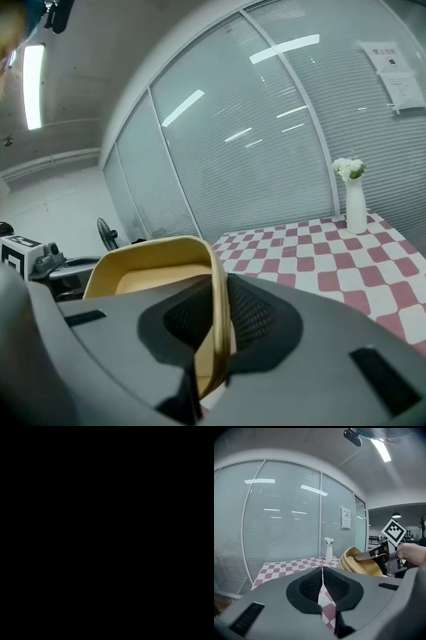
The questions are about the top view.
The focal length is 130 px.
The camera's distance to the spot at pixel (165, 214) comes out to 1.444m.
The camera is separated from the spot at pixel (297, 113) by 0.518m.
The actual distance between the spot at pixel (228, 256) and the spot at pixel (297, 113) is close to 0.881m.
In camera coordinates, the spot at pixel (228, 256) has a depth of 0.672m.
Going straight from the spot at pixel (274, 122) to the spot at pixel (134, 232) covers 2.521m.
Weighing the spot at pixel (274, 122) against the spot at pixel (187, 192) for camera distance, the nearer is the spot at pixel (274, 122).
In camera coordinates, the spot at pixel (211, 238) has a depth of 1.196m.
